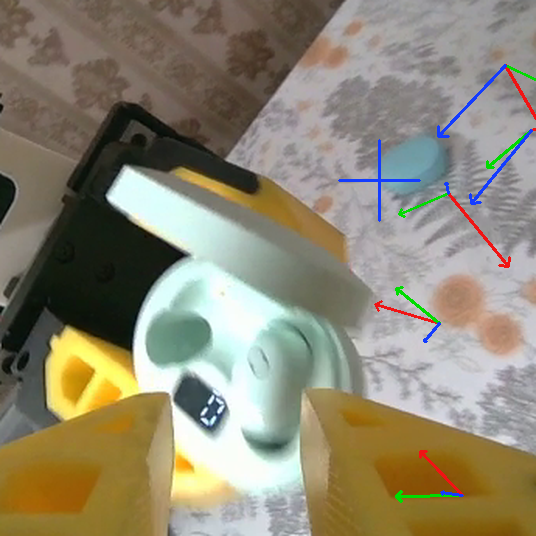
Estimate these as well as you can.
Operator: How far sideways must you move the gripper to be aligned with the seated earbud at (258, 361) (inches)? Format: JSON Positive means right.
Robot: {"right_in": 0.2}
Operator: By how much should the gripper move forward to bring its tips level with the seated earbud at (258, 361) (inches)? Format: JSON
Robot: {"estimate_in": 1.0}
